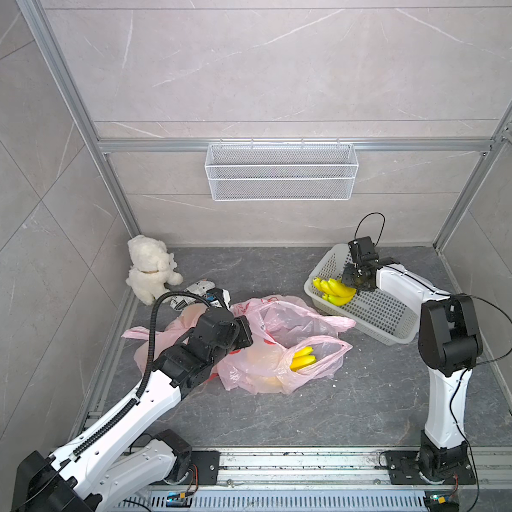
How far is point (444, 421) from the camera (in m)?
0.62
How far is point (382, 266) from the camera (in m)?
0.74
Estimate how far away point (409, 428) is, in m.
0.81
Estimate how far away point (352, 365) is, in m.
0.92
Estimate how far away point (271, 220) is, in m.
1.18
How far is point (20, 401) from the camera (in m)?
0.69
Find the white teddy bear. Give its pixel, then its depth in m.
(152, 274), 0.997 m
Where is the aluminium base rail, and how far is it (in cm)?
(267, 479), 74.2 cm
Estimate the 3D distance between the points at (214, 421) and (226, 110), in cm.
85.1
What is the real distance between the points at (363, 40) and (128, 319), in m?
1.05
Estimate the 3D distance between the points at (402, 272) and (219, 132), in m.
0.65
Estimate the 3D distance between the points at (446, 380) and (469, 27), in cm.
81.4
